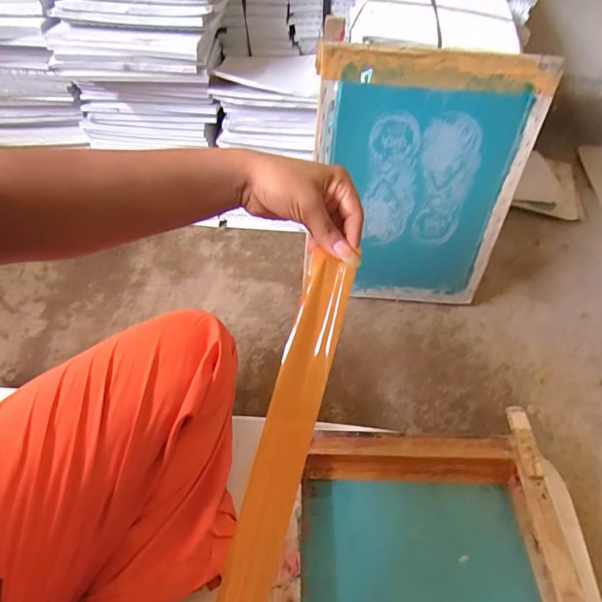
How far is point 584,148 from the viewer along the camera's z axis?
124.1 centimetres

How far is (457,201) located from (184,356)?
1.826 feet

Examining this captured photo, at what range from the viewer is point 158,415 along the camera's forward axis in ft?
1.61

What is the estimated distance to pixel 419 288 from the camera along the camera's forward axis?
2.888 feet

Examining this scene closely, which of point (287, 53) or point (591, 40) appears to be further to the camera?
point (591, 40)

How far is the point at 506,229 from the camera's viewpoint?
3.359 feet

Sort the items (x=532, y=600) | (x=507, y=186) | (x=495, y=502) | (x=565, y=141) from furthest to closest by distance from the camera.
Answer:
(x=565, y=141) → (x=507, y=186) → (x=495, y=502) → (x=532, y=600)

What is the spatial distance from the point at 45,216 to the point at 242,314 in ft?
1.71

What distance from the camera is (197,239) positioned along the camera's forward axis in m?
0.99

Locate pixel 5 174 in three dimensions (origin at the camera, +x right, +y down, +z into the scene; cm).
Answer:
(-23.6, -10.1, 33.4)

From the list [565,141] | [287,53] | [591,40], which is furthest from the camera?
[565,141]

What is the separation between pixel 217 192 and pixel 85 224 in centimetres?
12.1

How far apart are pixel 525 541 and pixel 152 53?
93.7cm

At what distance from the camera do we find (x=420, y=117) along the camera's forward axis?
2.212ft

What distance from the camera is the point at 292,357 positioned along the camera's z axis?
37.6cm

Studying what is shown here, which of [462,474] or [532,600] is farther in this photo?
[462,474]

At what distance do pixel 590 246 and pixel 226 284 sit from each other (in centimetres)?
87.9

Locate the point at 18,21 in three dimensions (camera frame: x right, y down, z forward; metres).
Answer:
(-0.480, -0.474, 0.709)

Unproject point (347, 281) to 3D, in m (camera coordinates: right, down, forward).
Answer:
(0.043, -0.018, 0.384)

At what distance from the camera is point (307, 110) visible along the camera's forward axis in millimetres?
825

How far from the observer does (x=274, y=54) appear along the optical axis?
89.1 centimetres

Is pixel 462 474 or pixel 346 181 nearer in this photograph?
pixel 346 181

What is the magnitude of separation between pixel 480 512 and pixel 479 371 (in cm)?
29.4
